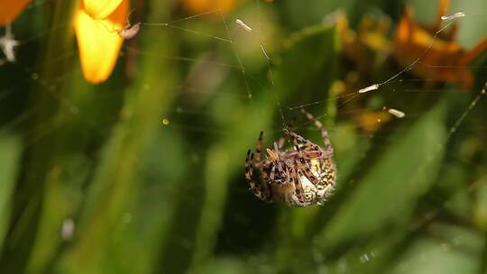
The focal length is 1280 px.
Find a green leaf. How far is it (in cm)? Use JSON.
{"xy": [391, 182], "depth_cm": 31.6}
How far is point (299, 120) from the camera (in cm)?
31.8
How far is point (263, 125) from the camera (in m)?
0.319
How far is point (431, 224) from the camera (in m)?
0.328
